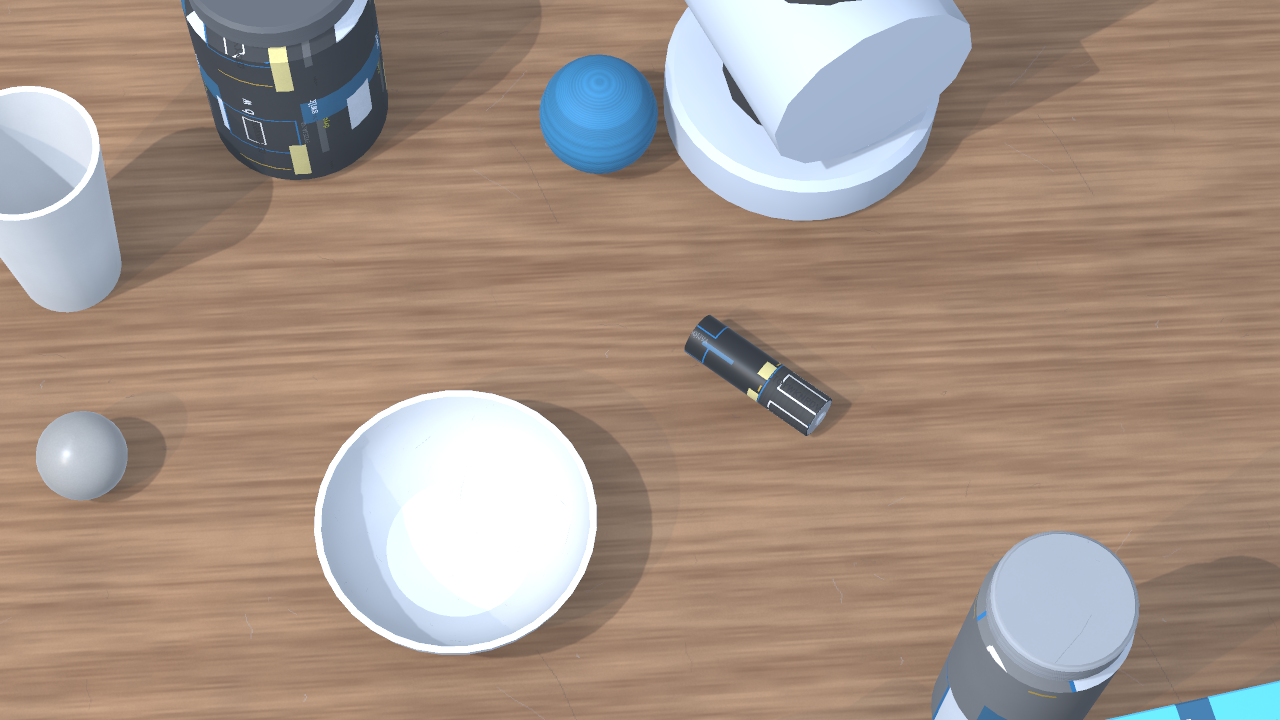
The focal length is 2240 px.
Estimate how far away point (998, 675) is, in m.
0.859
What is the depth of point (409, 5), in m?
1.131
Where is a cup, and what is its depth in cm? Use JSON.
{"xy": [38, 175], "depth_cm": 103.0}
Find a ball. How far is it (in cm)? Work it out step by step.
Position in the image: (598, 114)
Edges: (572, 61), (624, 166)
Apparent span = sqrt((624 - 572)^2 + (166 - 61)^2) = 117 px
Physical span: about 5.5 cm
Distance = focal length * physical span / apparent span = 2240 * 5.5 / 117 = 105.3 cm
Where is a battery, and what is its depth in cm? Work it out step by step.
Position in the image: (758, 375)
Edges: (693, 330), (822, 419)
Apparent span = sqrt((822 - 693)^2 + (419 - 330)^2) = 157 px
Physical span: about 7.3 cm
Distance = focal length * physical span / apparent span = 2240 * 7.3 / 157 = 104.2 cm
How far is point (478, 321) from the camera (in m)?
1.055
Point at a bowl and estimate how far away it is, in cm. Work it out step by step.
Position in the image: (455, 522)
Edges: (314, 522), (596, 522)
Apparent span = 596 - 314 = 282 px
Physical span: about 12.2 cm
Distance = focal length * physical span / apparent span = 2240 * 12.2 / 282 = 96.9 cm
